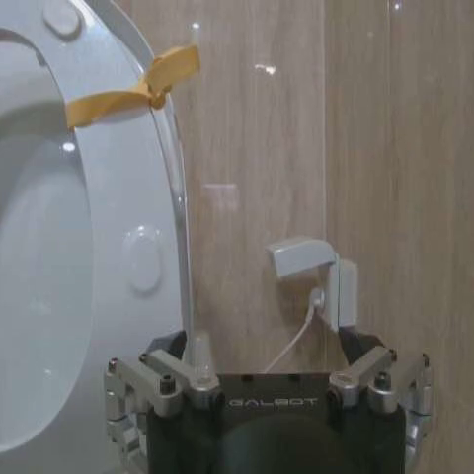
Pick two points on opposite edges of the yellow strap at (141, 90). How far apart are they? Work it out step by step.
Actual size ≈ 13.1 cm
Edges: (72, 127), (198, 61)
Size in the image = √((198 - 72)² + (127 - 61)²) = 142 px
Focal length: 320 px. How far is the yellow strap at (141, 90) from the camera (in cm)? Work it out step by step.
Distance = focal length · actual size / size in the image = 320 · 13.1 / 142 = 29.5 cm
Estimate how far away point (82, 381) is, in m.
0.262
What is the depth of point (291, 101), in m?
0.718
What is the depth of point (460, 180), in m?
0.392
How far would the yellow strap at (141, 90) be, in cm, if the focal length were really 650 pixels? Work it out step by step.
Distance = focal length · actual size / size in the image = 650 · 13.1 / 142 = 60.0 cm
